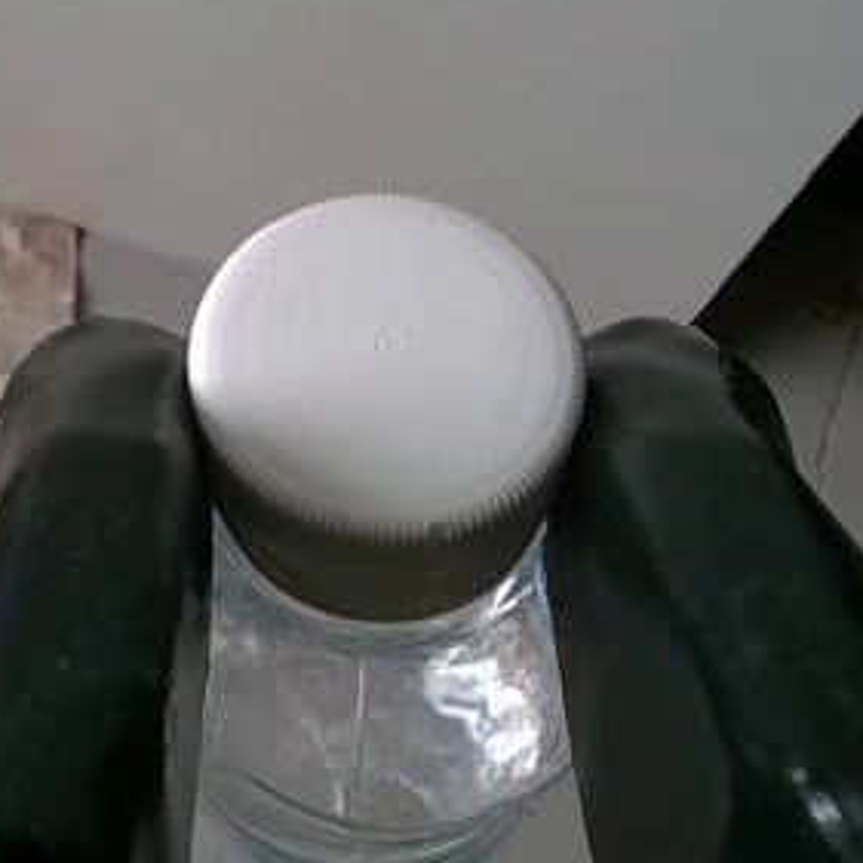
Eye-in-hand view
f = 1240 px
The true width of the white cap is 2.6 cm.
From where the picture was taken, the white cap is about 8.3 cm away.
